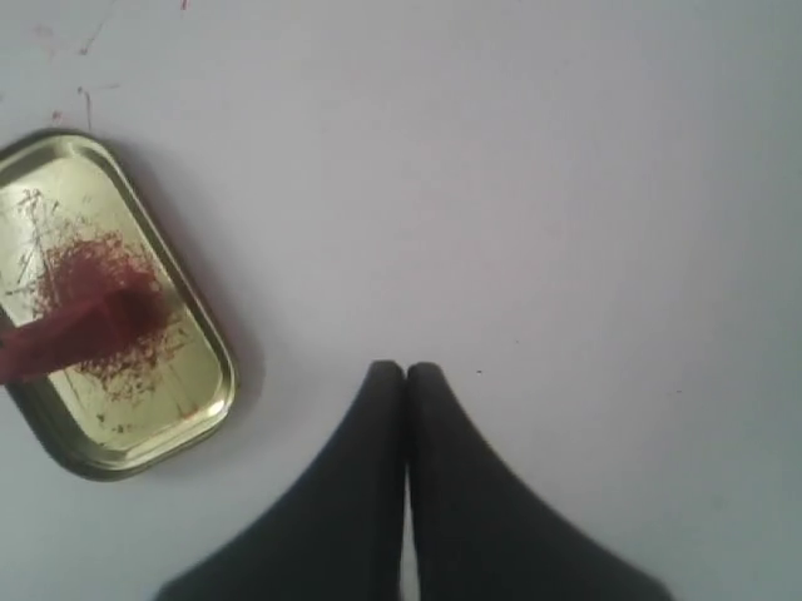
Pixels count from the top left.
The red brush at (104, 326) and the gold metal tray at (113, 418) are thirty-eight millimetres apart.
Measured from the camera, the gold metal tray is two hundred fifty-three millimetres away.
